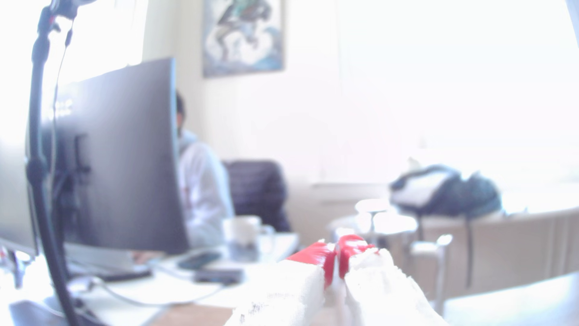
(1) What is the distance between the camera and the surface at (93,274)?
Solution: About 24.6 inches.
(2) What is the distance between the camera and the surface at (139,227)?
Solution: About 23.0 inches.
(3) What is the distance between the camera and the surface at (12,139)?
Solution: About 18.7 inches.
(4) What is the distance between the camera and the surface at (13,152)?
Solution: About 18.8 inches.
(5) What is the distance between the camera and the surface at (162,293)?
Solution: About 22.4 inches.
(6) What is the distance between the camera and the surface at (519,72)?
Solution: About 48.8 inches.
